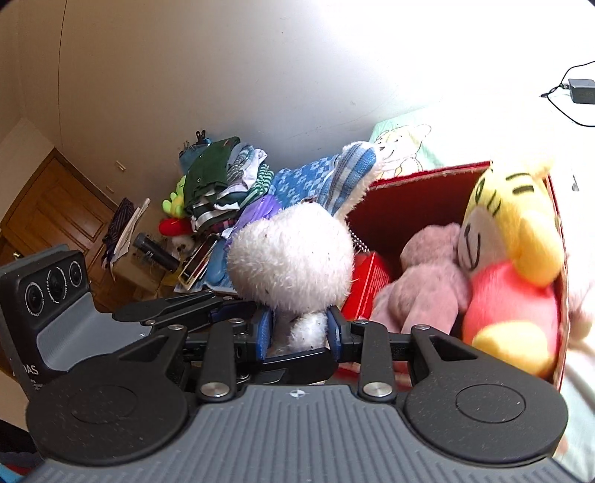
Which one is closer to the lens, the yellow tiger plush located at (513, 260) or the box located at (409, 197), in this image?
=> yellow tiger plush
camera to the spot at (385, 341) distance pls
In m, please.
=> 0.083
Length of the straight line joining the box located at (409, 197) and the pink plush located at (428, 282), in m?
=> 0.103
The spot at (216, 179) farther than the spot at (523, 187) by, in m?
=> 0.576
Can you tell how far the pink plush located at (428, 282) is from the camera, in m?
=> 0.205
